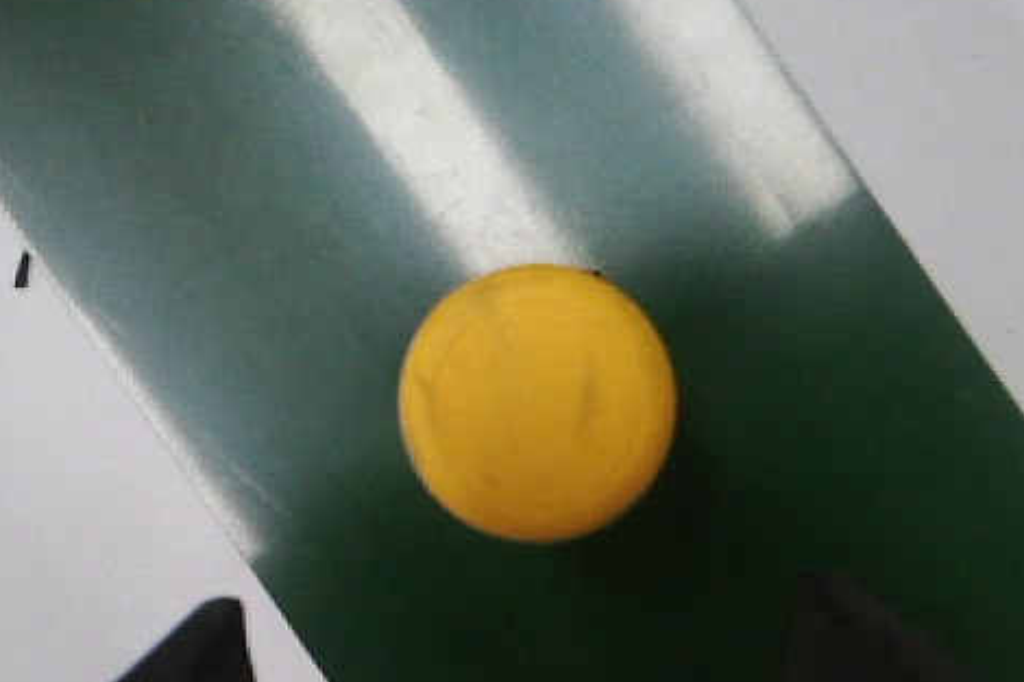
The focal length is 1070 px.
**Question:** Tell me the width of the yellow button in the real world. (Unit: cm) Digits only.
**Answer:** 3.5

**Question:** Where along the depth axis is the yellow button, counting from the camera (cm)? Digits only.
**Answer:** 13.0

